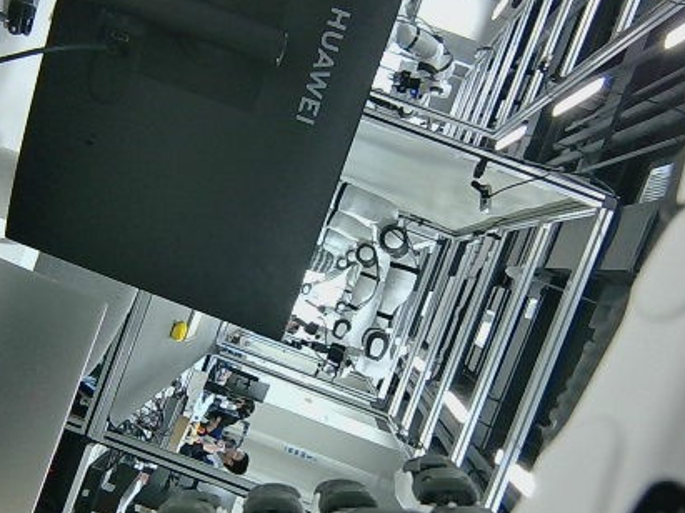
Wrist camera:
Question: Is the dark monitor @ (219, 80) nearer to the point the photo was taken from than the spot at (42, 34)? True or false?
Answer: true

Question: Give the depth of the spot at (199, 84) relative to the camera.
Answer: Along the camera's viewing axis, the spot at (199, 84) is 735 mm out.

Question: Can you tell how far the spot at (572, 405) is from the camera?
Answer: The camera depth at the spot at (572, 405) is 86 mm.

Question: I'd like the distance from the camera to the spot at (617, 375).
Answer: Relative to the camera, the spot at (617, 375) sits at a depth of 82 mm.

Question: What's the distance between the spot at (199, 84) and the dark monitor @ (219, 80)?
Answer: As the crow flies, the spot at (199, 84) to the dark monitor @ (219, 80) is 20 mm.

Question: Camera-to-spot at (269, 333) range?
Answer: From the lens, the spot at (269, 333) is about 772 mm away.

Question: Give me the depth of the spot at (229, 30).
Answer: The photo places the spot at (229, 30) at a depth of 656 mm.

